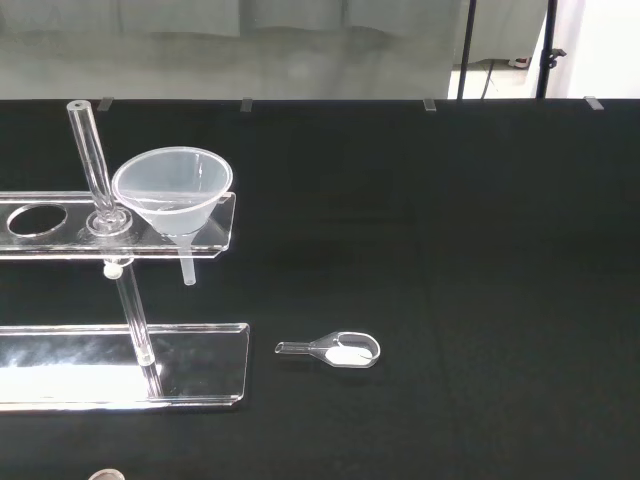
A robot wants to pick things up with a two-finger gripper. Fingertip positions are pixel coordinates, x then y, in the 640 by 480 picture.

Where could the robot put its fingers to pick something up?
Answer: [[339, 371], [356, 327]]

